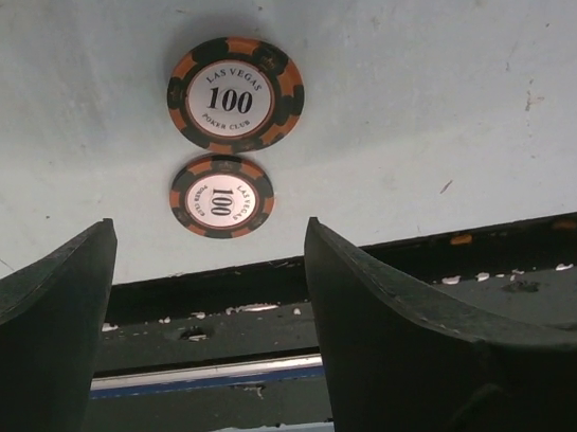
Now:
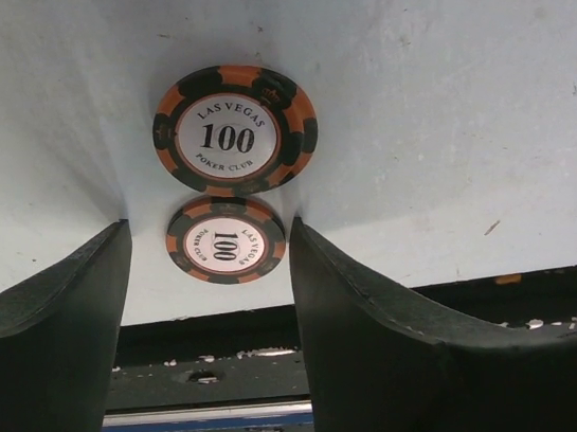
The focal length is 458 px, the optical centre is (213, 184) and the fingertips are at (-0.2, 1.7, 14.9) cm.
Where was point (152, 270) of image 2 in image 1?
[155, 226]
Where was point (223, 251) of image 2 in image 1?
[219, 206]
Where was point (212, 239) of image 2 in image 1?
[210, 195]
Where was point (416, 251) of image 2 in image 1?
[384, 208]
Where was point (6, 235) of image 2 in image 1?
[25, 192]
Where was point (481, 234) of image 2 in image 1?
[437, 193]
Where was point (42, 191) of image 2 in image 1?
[62, 149]
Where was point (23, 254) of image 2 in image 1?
[39, 211]
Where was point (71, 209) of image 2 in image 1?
[87, 167]
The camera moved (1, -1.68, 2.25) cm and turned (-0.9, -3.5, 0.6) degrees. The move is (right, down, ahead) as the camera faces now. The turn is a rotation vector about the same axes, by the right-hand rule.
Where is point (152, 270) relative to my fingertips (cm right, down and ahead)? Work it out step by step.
Match in image 1: (155, 226)
Lens distortion: small
Without the rotation = (155, 226) rotated by (0.9, 3.5, -0.6) degrees = (184, 219)
Parallax in y = 219 - 270 = -51 px
Pixels from centre = 219 - 184 = 35 px
Depth = (focal length * move down - pixels from centre * move ahead) / parallax = (458 * (-1.68) - 35 * 2.25) / (-51) = (-769.44 - 78.75) / (-51) = -848.19 / (-51) = 16.6 cm
Right of the camera = (x - centre x) * depth / focal length = (152 - 213) * 16.6 / 458 = -2.2 cm
Down from the camera = (y - centre y) * depth / focal length = (270 - 184) * 16.6 / 458 = 3.1 cm
From the fingertips = (right, down, depth) - fingertips = (-2.2, 3.1, 16.6) - (-0.2, 1.7, 14.9) = (-2.0, 1.4, 1.7) cm
Would closing now pinch that exact spot? no
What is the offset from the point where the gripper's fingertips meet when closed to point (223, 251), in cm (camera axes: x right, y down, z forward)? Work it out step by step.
Match in image 1: (219, 206)
Lens distortion: small
Without the rotation = (219, 206) rotated by (0.9, 3.5, -0.6) degrees = (247, 199)
Parallax in y = 199 - 251 = -52 px
Pixels from centre = 199 - 184 = 15 px
Depth = (focal length * move down - pixels from centre * move ahead) / parallax = (458 * (-1.68) - 15 * 2.25) / (-52) = (-769.44 - 33.75) / (-52) = -803.19 / (-52) = 15.4 cm
Right of the camera = (x - centre x) * depth / focal length = (223 - 213) * 15.4 / 458 = 0.3 cm
Down from the camera = (y - centre y) * depth / focal length = (251 - 184) * 15.4 / 458 = 2.3 cm
From the fingertips = (right, down, depth) - fingertips = (0.3, 2.3, 15.4) - (-0.2, 1.7, 14.9) = (0.5, 0.6, 0.5) cm
Would closing now pinch that exact spot? yes
